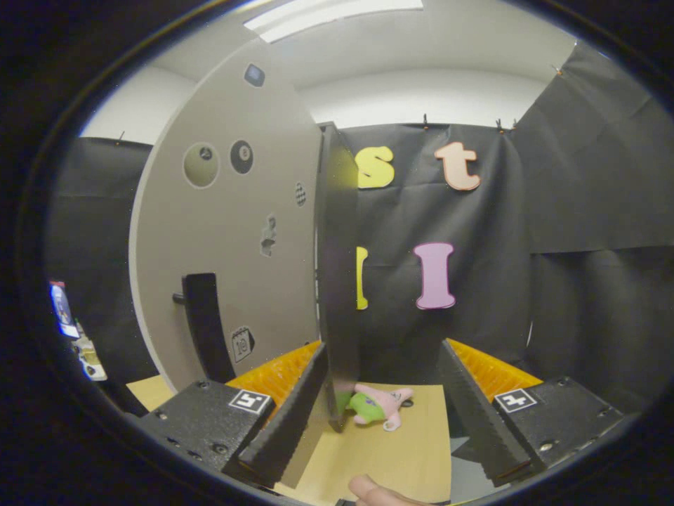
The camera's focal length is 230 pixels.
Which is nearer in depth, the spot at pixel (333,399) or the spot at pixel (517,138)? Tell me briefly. Looks like the spot at pixel (333,399).
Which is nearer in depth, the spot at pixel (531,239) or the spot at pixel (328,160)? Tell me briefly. Looks like the spot at pixel (328,160).
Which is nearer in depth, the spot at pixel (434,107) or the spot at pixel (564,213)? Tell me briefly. Looks like the spot at pixel (564,213).
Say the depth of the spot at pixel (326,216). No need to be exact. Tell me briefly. Around 456 mm.
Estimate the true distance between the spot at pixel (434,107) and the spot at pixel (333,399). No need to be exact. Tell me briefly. Roughly 1531 mm.
